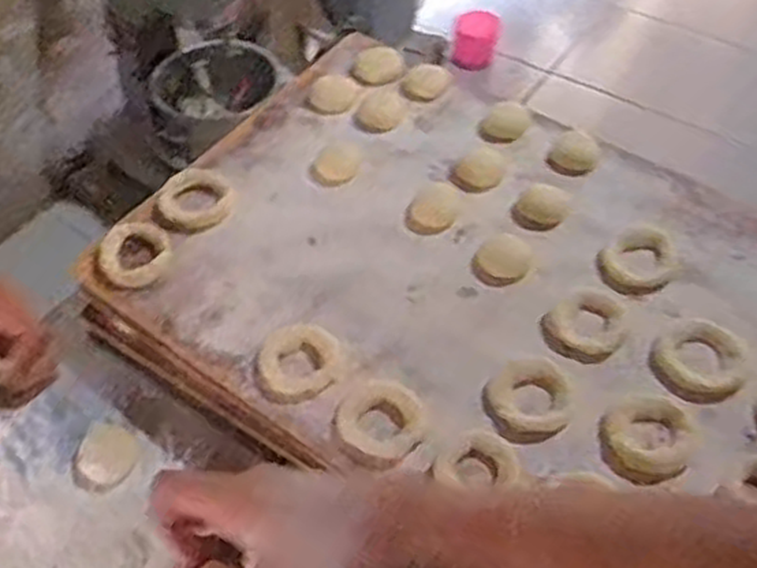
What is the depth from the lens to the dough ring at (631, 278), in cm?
72.2
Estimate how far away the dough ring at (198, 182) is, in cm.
79.3
